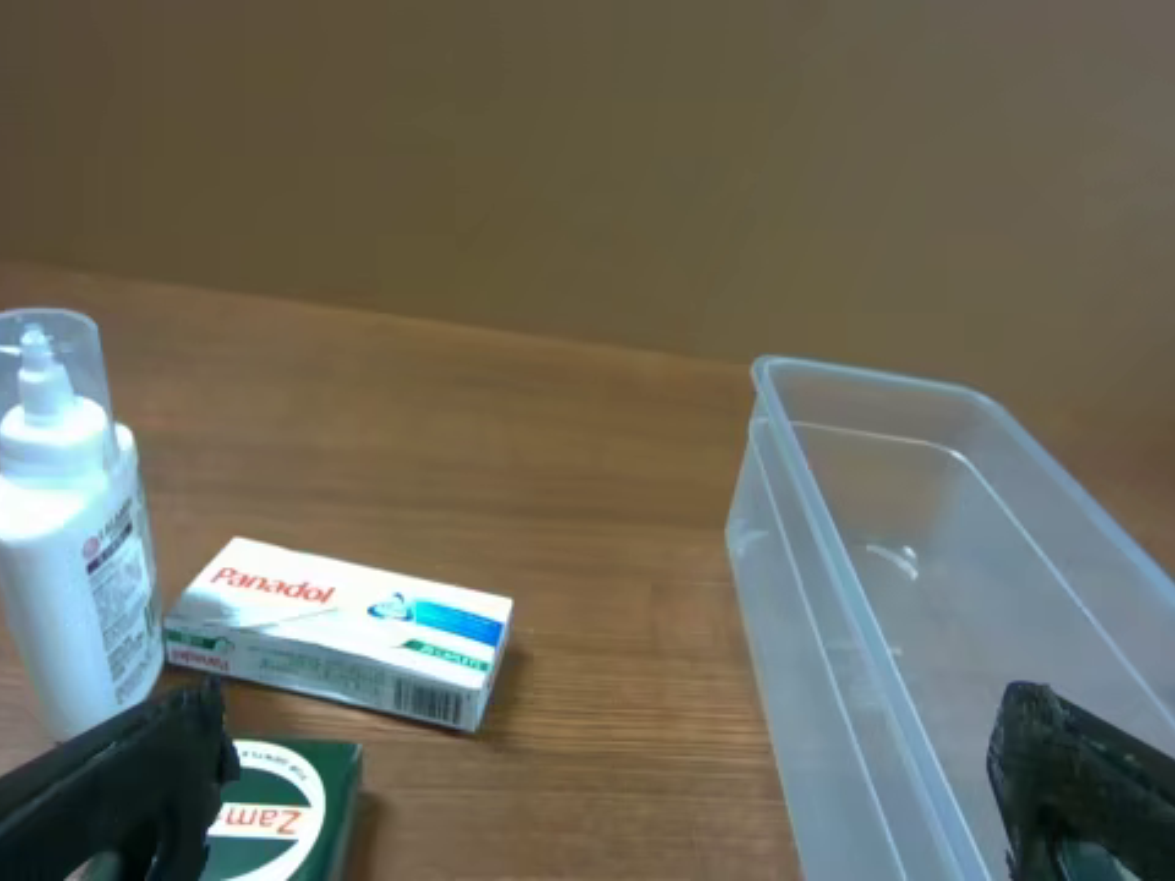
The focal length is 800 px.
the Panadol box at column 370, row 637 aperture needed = 5.0 cm
